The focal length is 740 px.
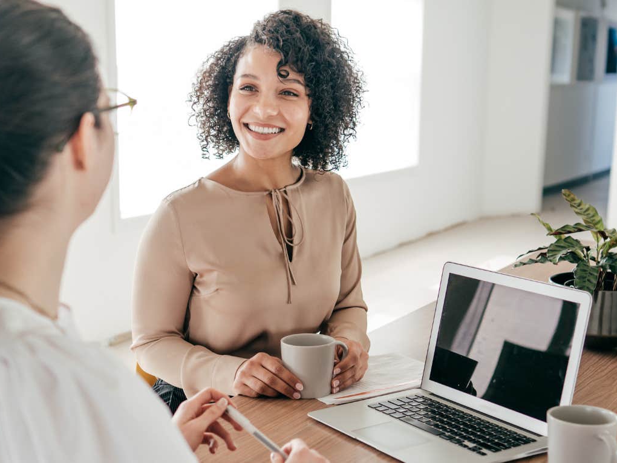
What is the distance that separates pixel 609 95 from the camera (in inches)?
382

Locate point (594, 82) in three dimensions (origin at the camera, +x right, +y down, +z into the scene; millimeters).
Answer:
(3468, -1808, 9180)

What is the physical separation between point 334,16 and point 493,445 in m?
4.56

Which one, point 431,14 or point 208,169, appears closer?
point 208,169

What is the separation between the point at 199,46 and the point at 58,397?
145 inches

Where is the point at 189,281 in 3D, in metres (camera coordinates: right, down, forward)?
(-0.25, 0.10, 1.54)

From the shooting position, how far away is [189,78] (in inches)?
161

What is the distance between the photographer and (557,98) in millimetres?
8274

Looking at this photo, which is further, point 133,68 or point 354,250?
point 133,68

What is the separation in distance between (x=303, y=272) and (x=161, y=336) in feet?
1.08

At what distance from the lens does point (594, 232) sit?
151cm

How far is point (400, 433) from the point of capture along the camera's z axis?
1100 mm

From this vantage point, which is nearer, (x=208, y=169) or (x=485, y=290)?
(x=485, y=290)

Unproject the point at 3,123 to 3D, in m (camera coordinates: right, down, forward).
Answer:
(-0.28, -0.10, 0.68)

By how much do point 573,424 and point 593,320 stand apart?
65 cm

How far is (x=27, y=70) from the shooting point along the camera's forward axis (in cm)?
68

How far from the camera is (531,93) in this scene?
737cm

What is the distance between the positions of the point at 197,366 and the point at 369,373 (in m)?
0.33

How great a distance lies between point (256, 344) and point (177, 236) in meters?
0.29

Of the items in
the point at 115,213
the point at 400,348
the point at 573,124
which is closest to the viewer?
the point at 400,348

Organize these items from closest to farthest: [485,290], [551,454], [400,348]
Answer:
[551,454]
[485,290]
[400,348]

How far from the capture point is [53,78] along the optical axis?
710mm

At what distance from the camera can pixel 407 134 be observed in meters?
6.31
